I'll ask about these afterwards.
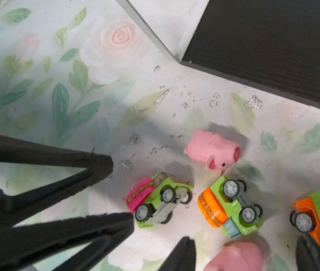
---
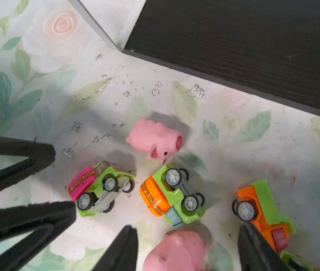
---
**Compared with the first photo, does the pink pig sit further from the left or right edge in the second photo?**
right

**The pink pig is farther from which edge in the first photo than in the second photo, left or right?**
left

